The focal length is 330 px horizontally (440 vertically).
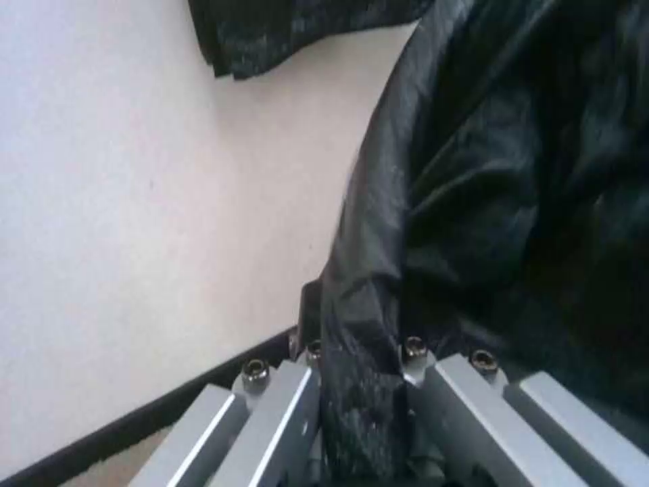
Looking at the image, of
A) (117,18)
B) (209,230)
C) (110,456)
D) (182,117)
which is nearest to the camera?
(117,18)

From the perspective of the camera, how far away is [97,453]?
0.559 meters

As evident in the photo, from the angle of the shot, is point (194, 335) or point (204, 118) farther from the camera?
point (194, 335)

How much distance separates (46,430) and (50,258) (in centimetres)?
25.6

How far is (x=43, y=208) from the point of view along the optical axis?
38.9 cm

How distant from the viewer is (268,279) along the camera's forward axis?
1.813 feet

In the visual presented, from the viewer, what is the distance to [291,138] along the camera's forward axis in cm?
46.7

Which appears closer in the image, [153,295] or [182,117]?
[182,117]

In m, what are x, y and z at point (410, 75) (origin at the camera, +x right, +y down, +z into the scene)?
(0.031, -0.046, 0.118)

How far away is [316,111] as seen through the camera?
46.5 centimetres

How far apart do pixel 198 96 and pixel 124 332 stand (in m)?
0.296

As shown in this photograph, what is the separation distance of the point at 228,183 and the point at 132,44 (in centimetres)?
16.3

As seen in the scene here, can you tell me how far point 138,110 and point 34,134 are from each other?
10.8cm

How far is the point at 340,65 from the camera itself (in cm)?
44.9

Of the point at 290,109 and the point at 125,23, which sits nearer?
the point at 125,23

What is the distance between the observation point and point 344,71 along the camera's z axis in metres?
0.455

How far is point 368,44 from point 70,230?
428 millimetres

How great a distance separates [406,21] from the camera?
0.446 meters

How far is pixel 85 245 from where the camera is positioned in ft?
1.391

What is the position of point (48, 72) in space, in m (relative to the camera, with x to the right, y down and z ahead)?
(-0.285, -0.135, 0.339)

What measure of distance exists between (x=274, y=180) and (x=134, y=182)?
0.183 m

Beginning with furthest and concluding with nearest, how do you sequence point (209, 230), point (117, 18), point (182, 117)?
point (209, 230)
point (182, 117)
point (117, 18)

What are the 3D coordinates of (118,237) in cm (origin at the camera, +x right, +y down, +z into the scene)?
(-27.2, -0.8, 43.5)
